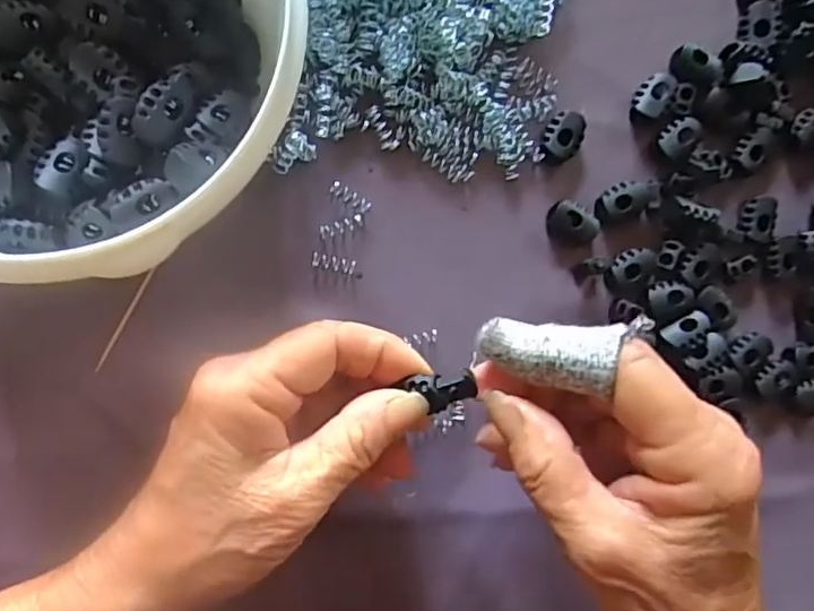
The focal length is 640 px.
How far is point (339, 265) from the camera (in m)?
0.27
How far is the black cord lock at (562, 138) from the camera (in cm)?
28.1
